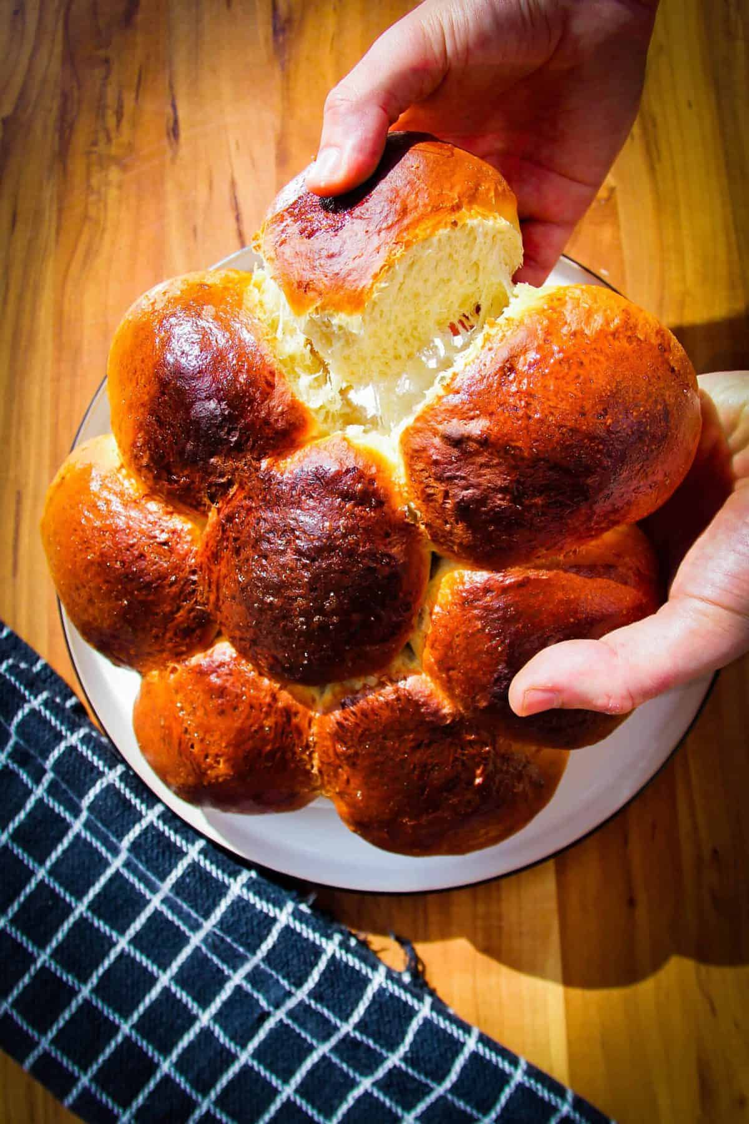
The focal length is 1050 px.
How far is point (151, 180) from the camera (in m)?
0.509
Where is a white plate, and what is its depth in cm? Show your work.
Pixel: (323, 825)
Opposite edges: (93, 708), (623, 803)
Apparent size = sqrt((623 - 93)**2 + (803 - 708)**2) = 538 px
True size ~ 22.0 cm
Distance from the camera = focal length * true size / apparent size = 1050 * 22.0 / 538 = 42.9 cm
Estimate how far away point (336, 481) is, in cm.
32.6
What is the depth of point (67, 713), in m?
0.475
